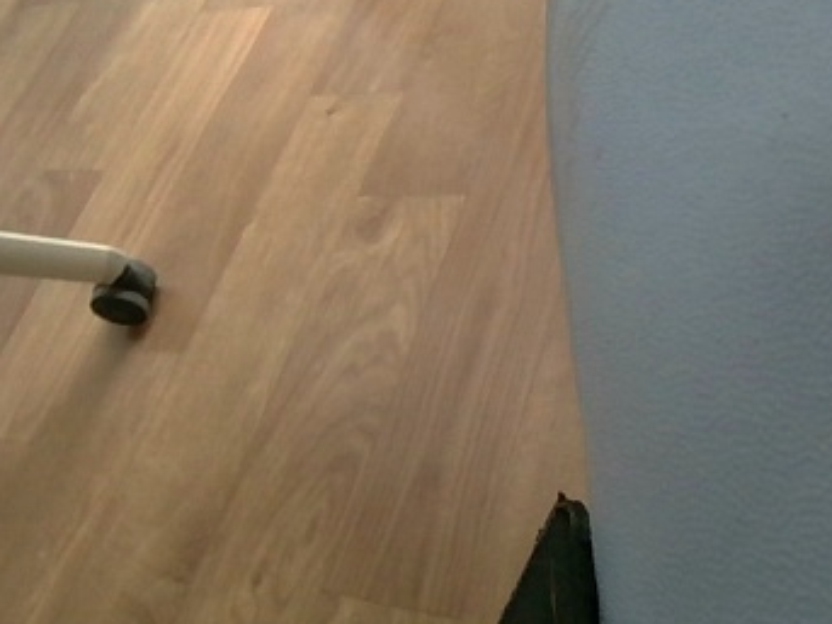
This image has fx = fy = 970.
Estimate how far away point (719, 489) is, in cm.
7.2
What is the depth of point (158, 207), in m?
0.920
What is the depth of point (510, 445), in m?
0.638
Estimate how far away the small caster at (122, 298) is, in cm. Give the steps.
Real size ≈ 5.7 cm
Edges: (117, 324), (130, 259)
Size in the image = sqrt((130 - 117)^2 + (324 - 259)^2) = 66 px
Depth = focal length * real size / size in the image = 970 * 5.7 / 66 = 83.8 cm
